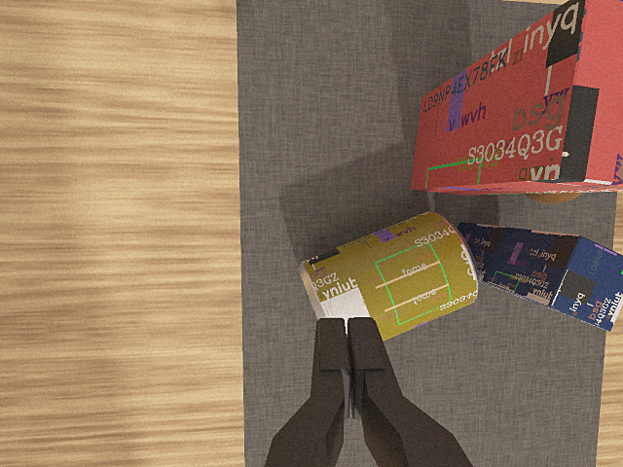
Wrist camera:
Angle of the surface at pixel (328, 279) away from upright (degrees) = 46
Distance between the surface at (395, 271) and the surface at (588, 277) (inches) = 4.0
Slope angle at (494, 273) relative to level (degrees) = 90
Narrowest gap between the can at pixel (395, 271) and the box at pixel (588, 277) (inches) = 0.2
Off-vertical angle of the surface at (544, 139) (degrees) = 0
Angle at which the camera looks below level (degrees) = 81
